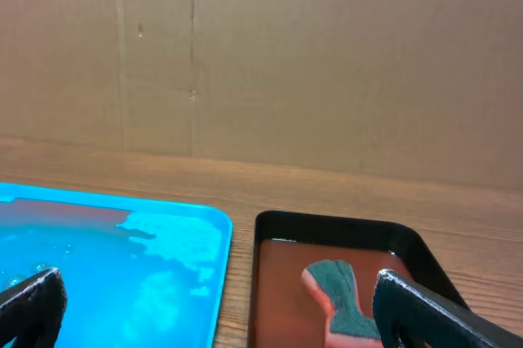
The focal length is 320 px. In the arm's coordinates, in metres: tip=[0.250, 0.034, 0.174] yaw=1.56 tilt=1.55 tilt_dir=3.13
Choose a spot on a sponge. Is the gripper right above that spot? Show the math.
Sponge: pixel (345, 294)
Going straight down, the gripper lands: below the image
Gap right in the image ≈ 0.124 m
Gap up in the image ≈ 0.150 m
Image right, in the arm's axes = (cos(yaw), sin(yaw)) = (cos(1.56), sin(1.56)) = (0.011, 1.000)
Image up, in the arm's axes = (-sin(yaw), cos(yaw)) = (-1.000, 0.011)
Move = gap right * image right + gap up * image up = 0.124 * (0.011, 1.000) + 0.150 * (-1.000, 0.011) = (-0.149, 0.126) m
New position = tip + move = (0.250, 0.034) + (-0.149, 0.126) = (0.101, 0.160) m
Length of the move = sqrt((-0.149)^2 + 0.126^2) = 0.195 m
Lined up (within 0.02 m)? 0.195 >= 0.02, so no
